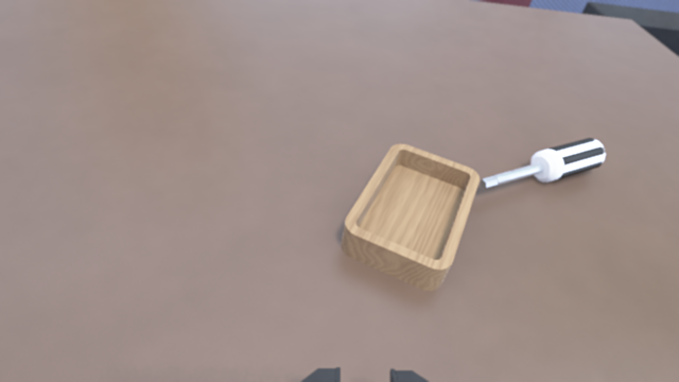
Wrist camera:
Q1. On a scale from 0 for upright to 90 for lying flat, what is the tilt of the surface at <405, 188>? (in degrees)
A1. about 90 deg

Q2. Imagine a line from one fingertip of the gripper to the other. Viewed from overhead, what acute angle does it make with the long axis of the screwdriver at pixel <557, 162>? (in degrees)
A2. about 27 deg

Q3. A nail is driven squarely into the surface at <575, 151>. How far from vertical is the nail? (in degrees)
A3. about 9 deg

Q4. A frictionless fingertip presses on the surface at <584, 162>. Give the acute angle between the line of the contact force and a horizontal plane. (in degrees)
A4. about 22 deg

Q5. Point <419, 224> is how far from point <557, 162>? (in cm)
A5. about 12cm

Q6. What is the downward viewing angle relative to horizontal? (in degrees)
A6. about 44 deg

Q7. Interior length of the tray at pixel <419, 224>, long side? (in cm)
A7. about 8cm

